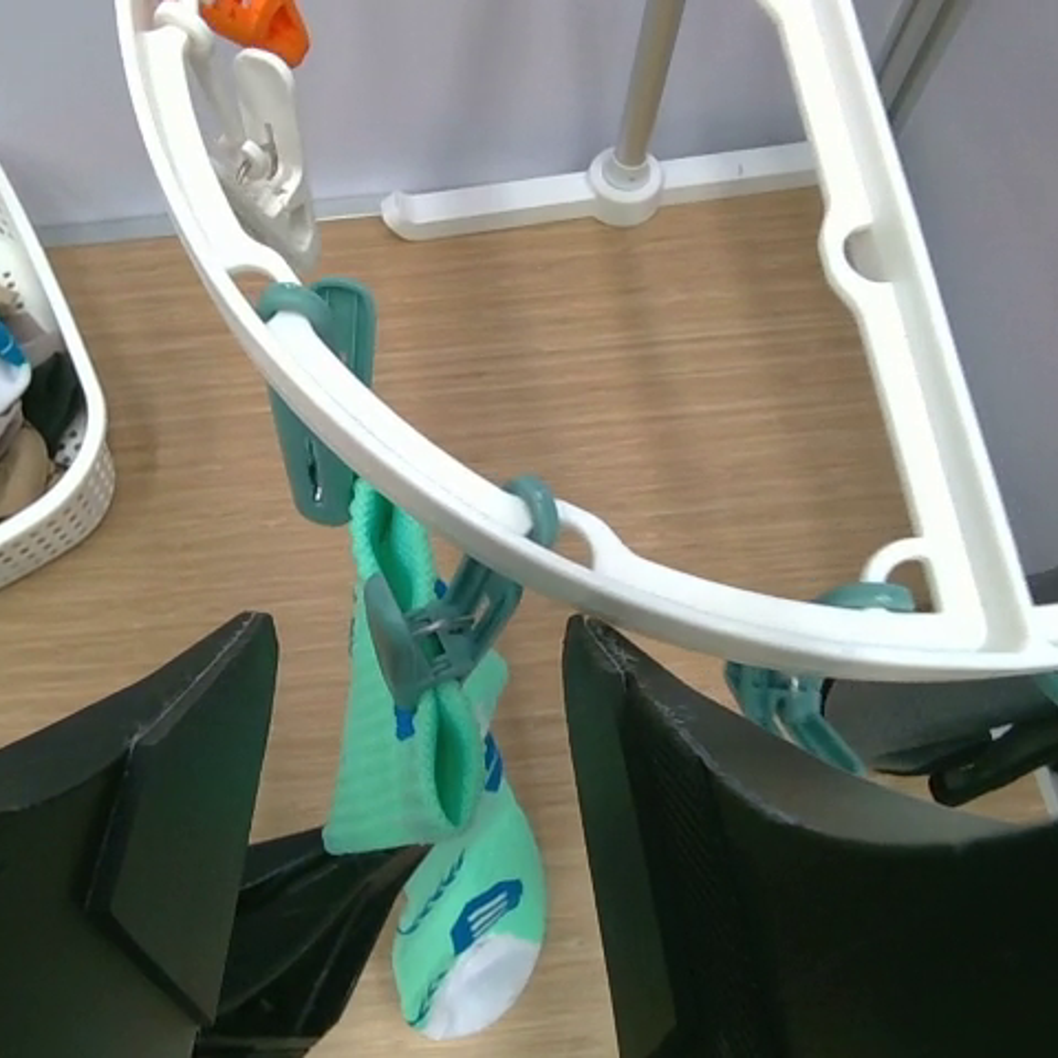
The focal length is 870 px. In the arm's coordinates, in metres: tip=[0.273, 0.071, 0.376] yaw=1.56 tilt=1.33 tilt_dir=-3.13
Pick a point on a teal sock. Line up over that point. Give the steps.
Teal sock: at (395, 781)
Going straight down, the gripper lands at: (474, 852)
Offset right in the picture ≈ -0.012 m
Offset up in the picture ≈ -0.012 m (measured parallel to the ground, though from here the point appears above the landing spot)
Picture right, in the arm's axes = (cos(yaw), sin(yaw)) = (cos(1.56), sin(1.56)) = (0.011, 1.000)
Picture up, in the arm's axes = (-sin(yaw), cos(yaw)) = (-1.000, 0.011)
Move = offset right × picture right + offset up × picture up = -0.012 × (0.011, 1.000) + (-0.012) × (-1.000, 0.011) = (0.012, -0.012) m
Goal = tip + move = (0.273, 0.071) + (0.012, -0.012) = (0.285, 0.059) m
Length of the move = √(0.012² + (-0.012)²) = 0.017 m
Already lined up (within 0.02 m)? 0.017 < 0.02, so yes
